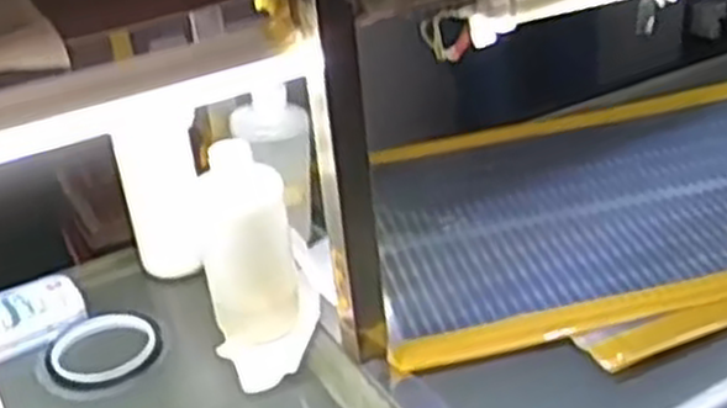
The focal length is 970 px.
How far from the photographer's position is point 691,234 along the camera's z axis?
0.997 m

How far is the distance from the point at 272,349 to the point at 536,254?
343mm

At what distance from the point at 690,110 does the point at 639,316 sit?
1.703ft

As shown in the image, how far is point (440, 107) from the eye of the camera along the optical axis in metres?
2.444

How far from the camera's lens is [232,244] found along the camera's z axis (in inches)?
31.70

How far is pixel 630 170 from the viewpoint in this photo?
1.078m

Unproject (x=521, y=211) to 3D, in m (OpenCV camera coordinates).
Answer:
(0.172, 0.008, 1.048)

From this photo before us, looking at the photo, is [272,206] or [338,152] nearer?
[338,152]

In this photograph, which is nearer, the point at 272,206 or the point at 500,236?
the point at 272,206

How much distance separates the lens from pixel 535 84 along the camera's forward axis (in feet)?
7.596

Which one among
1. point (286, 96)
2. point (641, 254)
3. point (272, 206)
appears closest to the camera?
point (272, 206)

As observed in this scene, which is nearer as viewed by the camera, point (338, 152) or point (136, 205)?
point (338, 152)

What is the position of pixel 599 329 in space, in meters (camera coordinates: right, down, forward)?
(0.201, 0.107, 0.815)

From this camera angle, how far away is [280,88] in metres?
0.889

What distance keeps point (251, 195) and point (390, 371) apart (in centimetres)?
18.3

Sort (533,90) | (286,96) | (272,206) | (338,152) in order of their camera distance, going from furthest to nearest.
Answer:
1. (533,90)
2. (286,96)
3. (272,206)
4. (338,152)

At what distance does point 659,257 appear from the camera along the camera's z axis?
98.5 centimetres

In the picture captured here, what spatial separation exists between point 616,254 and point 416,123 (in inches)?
60.27

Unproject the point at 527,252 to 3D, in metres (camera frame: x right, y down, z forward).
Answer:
(0.178, 0.052, 1.041)

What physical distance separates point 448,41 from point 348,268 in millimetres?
194

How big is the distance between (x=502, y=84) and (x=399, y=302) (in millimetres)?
1365

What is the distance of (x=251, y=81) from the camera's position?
34.96 inches

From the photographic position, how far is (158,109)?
88.2 centimetres
